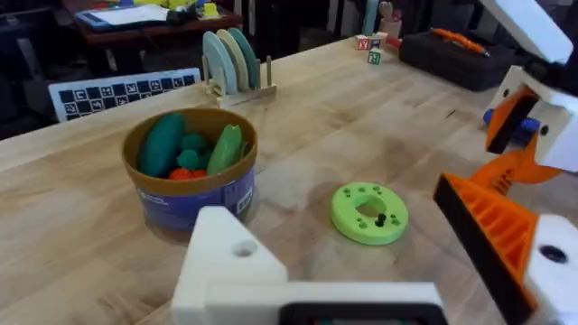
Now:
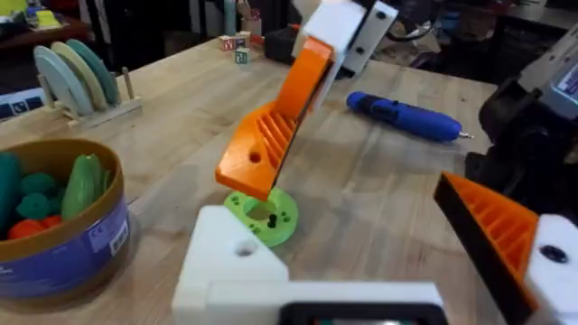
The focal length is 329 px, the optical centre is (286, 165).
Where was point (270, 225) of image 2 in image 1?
[378, 223]
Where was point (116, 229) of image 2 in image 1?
[243, 192]
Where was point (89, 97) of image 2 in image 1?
[237, 79]
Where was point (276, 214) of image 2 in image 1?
[386, 214]
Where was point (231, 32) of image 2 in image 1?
[368, 33]
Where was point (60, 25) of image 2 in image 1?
[219, 16]
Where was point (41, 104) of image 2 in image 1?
[194, 81]
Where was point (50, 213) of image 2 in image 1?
[197, 167]
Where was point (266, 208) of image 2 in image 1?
[376, 206]
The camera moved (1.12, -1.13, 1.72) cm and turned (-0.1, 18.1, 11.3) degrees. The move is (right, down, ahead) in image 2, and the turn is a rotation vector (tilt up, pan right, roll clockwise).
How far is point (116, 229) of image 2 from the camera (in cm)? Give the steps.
Same point in image 1: (243, 192)
Lens distortion: small
With the camera's turn undone = (243, 192) rotated by (0.1, -18.1, -11.3) degrees = (137, 214)
Parallax in x = 137 - 116 = 21 px
Pixels from centre = 137 - 286 = -149 px
Depth = (focal length * move right - pixels from centre * move ahead) / parallax = (329 * 1.12 - (-149) * 1.72) / 21 = (368.48 - (-256.28)) / 21 = 624.76 / 21 = 29.8 cm
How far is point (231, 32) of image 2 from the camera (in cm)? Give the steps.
Same point in image 1: (368, 33)
Lens distortion: small
With the camera's turn undone = (368, 33) rotated by (0.1, -18.1, -11.3) degrees = (236, 31)
Parallax in x = 236 - 231 = 5 px, too small to triangulate
Estimated depth ≈ 92.9 cm
